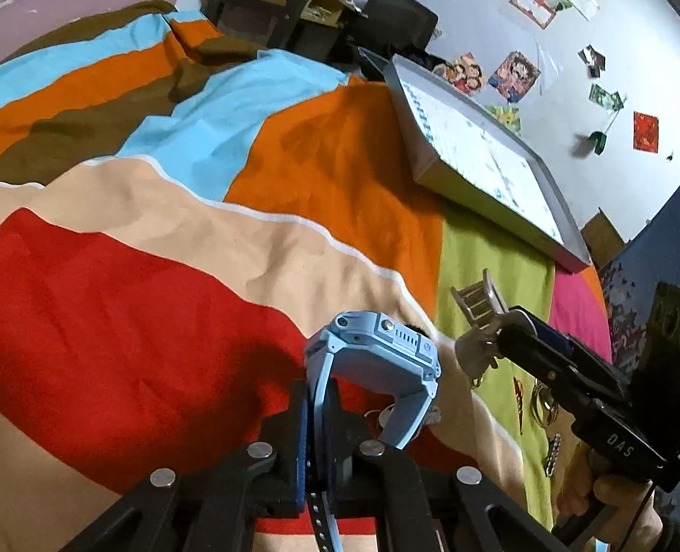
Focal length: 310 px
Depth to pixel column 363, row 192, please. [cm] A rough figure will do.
Close to 27 centimetres.
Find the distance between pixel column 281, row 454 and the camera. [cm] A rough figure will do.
Around 7 centimetres.
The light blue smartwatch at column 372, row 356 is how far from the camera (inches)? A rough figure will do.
Roughly 5 inches from the viewpoint.
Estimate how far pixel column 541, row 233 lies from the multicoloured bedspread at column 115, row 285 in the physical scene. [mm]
~390 millimetres
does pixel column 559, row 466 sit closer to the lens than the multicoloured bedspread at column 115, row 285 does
No.
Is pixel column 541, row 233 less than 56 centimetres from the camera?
Yes.
